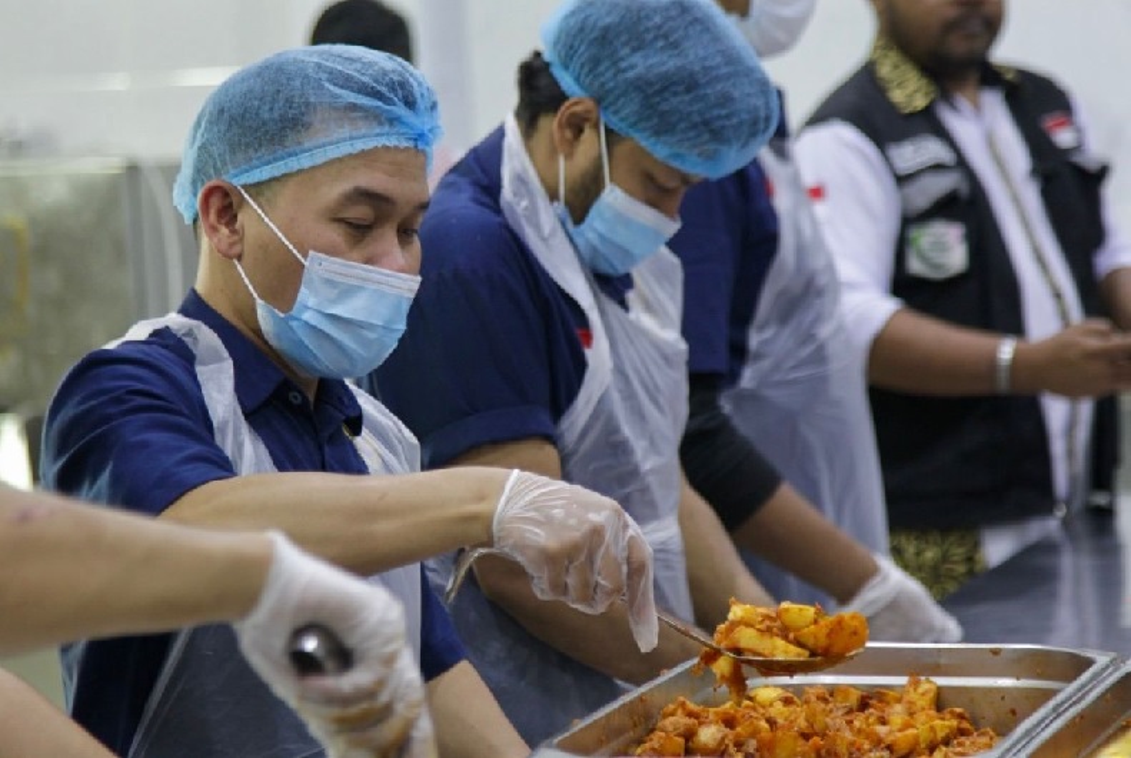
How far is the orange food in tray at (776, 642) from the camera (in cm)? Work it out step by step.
Edge pixels: (713, 637), (866, 642)
Physical size ~ 12.0 cm
Size in pixels = sqrt((866 - 713)**2 + (642 - 637)**2) = 153 px
Focal length ~ 3320 px
Depth = focal length * physical size / size in pixels = 3320 * 12.0 / 153 = 260.4 cm
